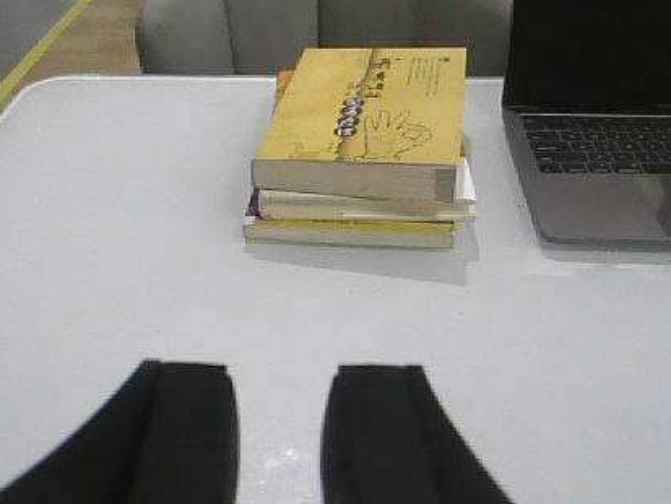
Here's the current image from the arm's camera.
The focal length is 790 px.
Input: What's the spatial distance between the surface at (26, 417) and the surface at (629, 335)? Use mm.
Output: Just about 362 millimetres.
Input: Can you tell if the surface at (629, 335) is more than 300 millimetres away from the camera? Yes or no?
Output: yes
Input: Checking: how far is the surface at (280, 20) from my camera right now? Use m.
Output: Maybe 1.052 metres.
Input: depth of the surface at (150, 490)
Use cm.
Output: Estimated at 8.6 centimetres.
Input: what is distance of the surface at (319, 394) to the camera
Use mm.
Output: 462 millimetres, roughly.
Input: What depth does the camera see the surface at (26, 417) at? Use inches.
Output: Depth: 17.5 inches.
